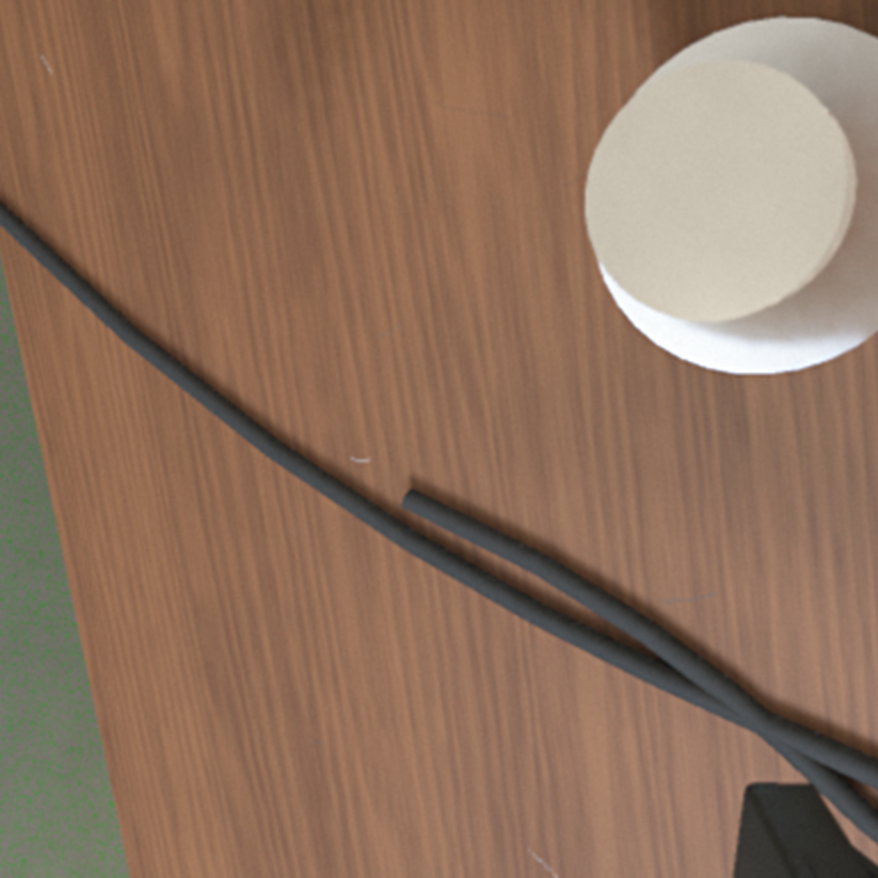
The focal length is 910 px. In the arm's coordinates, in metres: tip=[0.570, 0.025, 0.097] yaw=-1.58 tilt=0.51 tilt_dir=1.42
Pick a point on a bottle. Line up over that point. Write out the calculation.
Bottle: at (771, 195)
Spot straight below the gripper: (630, 540)
Offset right in the image ≈ 0.045 m
Offset up in the image ≈ 0.084 m
Image right, in the arm's axes = (cos(yaw), sin(yaw)) = (cos(-1.58), sin(-1.58)) = (-0.009, -1.000)
Image up, in the arm's axes = (-sin(yaw), cos(yaw)) = (1.000, -0.009)
Move = offset right · image right + offset up · image up = 0.045 · (-0.009, -1.000) + 0.084 · (1.000, -0.009) = (0.084, -0.046) m
Target = tip + move = (0.570, 0.025) + (0.084, -0.046) = (0.654, -0.021) m
Distance to move = √(0.084² + (-0.046)²) = 0.096 m
Lined up to begin with (within 0.02 m)? 0.096 ≥ 0.02, so no
